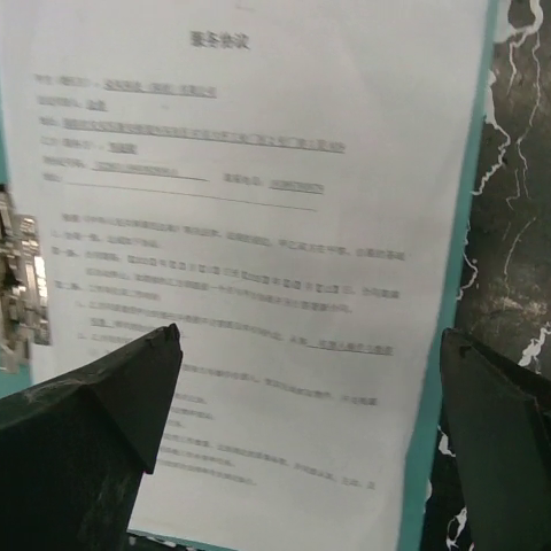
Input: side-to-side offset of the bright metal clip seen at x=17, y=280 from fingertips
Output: Left 153 mm
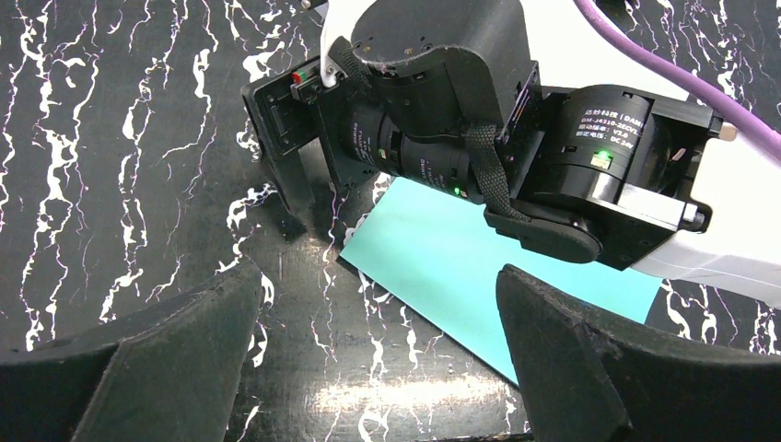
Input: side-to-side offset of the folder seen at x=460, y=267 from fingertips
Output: Right 80 mm
